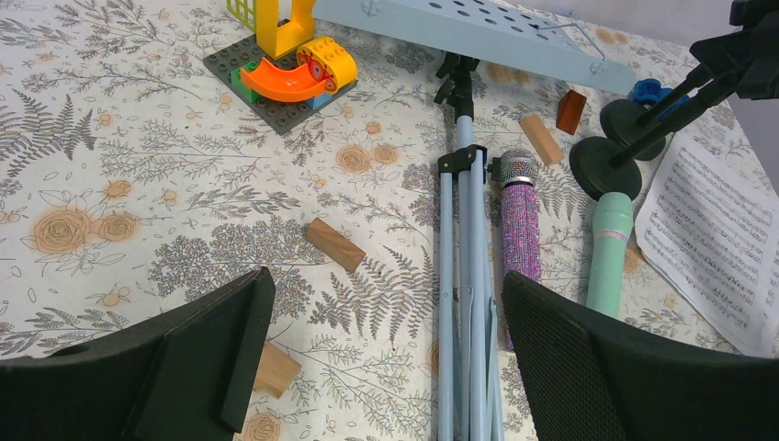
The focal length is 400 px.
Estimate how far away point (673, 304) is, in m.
0.495
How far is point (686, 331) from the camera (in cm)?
48.3
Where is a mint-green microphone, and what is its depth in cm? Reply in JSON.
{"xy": [612, 220], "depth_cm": 47.9}
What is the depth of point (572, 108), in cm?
57.8
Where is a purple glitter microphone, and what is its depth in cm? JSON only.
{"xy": [517, 163], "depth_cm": 46.3}
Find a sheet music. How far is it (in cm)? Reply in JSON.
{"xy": [706, 222], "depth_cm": 57.7}
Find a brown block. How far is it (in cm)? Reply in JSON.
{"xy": [322, 236], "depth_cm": 37.3}
